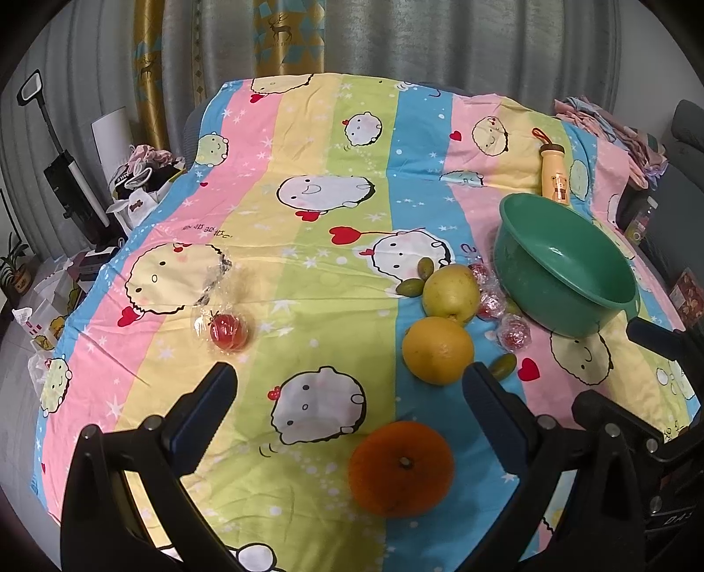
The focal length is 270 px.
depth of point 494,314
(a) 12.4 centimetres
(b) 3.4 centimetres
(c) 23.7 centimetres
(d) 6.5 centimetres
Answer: c
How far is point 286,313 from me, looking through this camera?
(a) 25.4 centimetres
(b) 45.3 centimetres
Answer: a
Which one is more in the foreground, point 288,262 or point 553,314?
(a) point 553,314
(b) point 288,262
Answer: a
